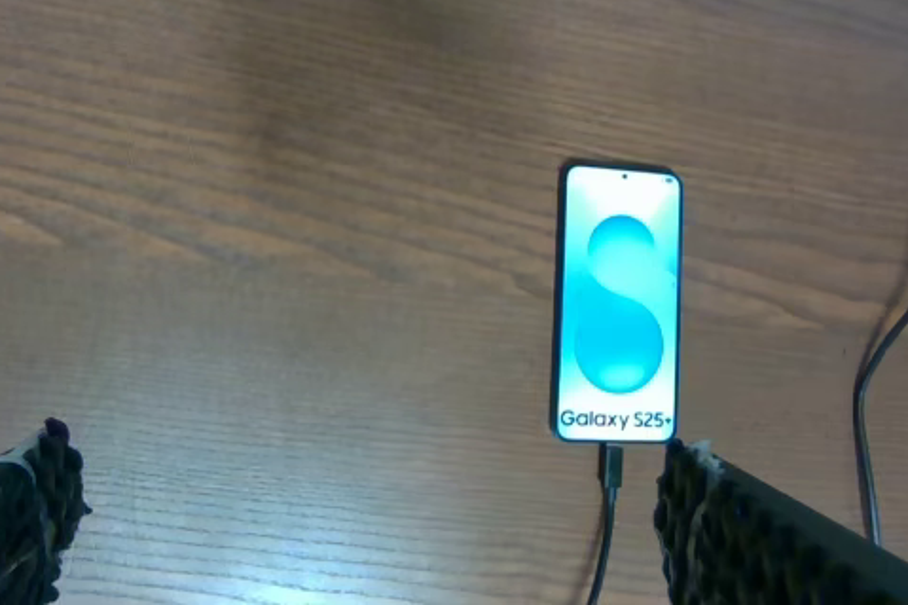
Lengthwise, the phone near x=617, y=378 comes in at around 6 in.
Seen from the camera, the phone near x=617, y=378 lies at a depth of 14 in.
